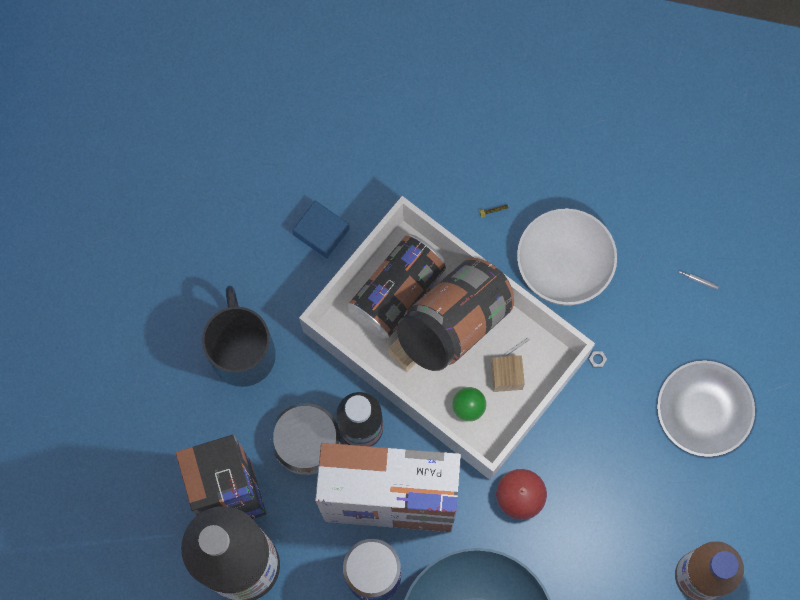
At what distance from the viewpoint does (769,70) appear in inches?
82.00

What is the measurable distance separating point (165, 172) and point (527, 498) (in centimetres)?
63.0

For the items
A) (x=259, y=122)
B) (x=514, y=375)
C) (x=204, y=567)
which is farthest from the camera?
(x=259, y=122)

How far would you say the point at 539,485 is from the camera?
6.234 ft

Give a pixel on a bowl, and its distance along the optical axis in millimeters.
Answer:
(567, 257), 2017 millimeters

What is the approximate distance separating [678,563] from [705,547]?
107 millimetres

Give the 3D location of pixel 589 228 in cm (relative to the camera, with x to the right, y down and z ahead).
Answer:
(24.0, -9.0, 200.2)

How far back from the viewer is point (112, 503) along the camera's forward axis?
194.8 centimetres

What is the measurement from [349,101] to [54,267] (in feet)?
1.44

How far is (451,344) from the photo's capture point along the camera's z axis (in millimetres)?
1858

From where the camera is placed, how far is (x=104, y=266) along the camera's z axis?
6.636ft

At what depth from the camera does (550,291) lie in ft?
6.56

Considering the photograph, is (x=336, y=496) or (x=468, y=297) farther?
(x=468, y=297)

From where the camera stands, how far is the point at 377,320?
193.5 cm

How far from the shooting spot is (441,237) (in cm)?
197.1

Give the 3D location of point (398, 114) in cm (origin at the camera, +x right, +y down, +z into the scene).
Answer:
(-0.2, -24.3, 207.1)

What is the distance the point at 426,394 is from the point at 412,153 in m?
0.32

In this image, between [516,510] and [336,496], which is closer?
[336,496]

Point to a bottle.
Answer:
(230, 554)
